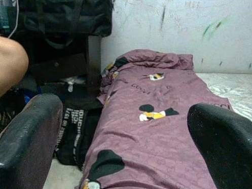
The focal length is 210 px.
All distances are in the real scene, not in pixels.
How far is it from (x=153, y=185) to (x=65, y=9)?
32.66 inches

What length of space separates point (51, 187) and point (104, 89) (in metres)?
0.648

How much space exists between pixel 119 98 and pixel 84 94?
1.131ft

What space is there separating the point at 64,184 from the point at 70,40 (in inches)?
25.93

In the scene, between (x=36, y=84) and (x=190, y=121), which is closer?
(x=190, y=121)

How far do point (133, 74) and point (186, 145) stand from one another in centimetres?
69.5

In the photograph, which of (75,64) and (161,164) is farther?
(75,64)

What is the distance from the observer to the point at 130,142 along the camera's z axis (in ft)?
1.671

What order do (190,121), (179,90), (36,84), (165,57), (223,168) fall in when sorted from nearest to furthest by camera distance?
(223,168) → (190,121) → (179,90) → (36,84) → (165,57)

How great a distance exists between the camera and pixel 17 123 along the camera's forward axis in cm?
6.6

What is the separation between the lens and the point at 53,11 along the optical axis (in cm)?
90.8

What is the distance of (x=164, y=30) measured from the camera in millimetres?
1329

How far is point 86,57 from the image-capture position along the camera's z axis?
40.11 inches

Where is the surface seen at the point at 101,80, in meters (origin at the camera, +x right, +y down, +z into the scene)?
(-0.164, -0.094, 1.352)

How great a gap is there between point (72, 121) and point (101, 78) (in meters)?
0.435

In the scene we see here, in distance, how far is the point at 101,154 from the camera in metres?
0.476

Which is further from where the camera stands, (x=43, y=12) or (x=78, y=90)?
(x=78, y=90)

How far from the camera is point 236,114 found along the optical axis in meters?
0.081

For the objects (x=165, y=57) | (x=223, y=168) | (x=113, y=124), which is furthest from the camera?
(x=165, y=57)

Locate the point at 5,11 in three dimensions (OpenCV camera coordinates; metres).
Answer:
(-0.662, -0.459, 1.093)

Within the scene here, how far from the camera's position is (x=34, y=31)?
92.1cm

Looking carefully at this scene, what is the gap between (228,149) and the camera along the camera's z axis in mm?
73

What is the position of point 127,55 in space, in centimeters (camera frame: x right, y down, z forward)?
(0.9, -24.8, 131.2)
